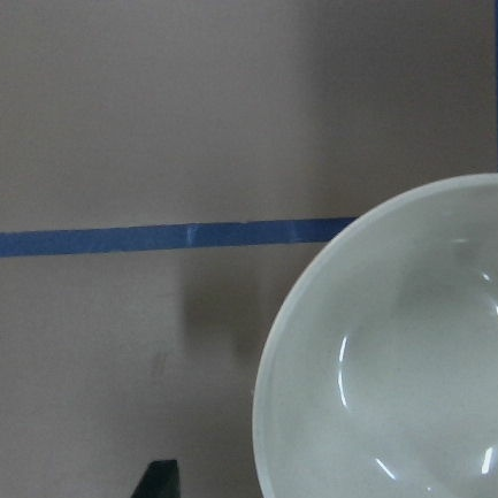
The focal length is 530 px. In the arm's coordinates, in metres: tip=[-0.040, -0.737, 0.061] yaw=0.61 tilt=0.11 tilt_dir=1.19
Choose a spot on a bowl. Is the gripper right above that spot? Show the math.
Bowl: pixel (474, 327)
Spot straight below the gripper: (317, 416)
Offset right in the image ≈ 0.071 m
Offset up in the image ≈ 0.031 m
Image right, in the arm's axes = (cos(yaw), sin(yaw)) = (cos(0.61), sin(0.61)) = (0.820, 0.573)
Image up, in the arm's axes = (-sin(yaw), cos(yaw)) = (-0.573, 0.820)
Move = offset right × image right + offset up × image up = 0.071 × (0.820, 0.573) + 0.031 × (-0.573, 0.820) = (0.040, 0.066) m
New position = tip + move = (-0.040, -0.737) + (0.040, 0.066) = (0.000, -0.671) m
Distance to move = √(0.040² + 0.066²) = 0.077 m
Lined up (within 0.02 m)? 0.077 ≥ 0.02, so no
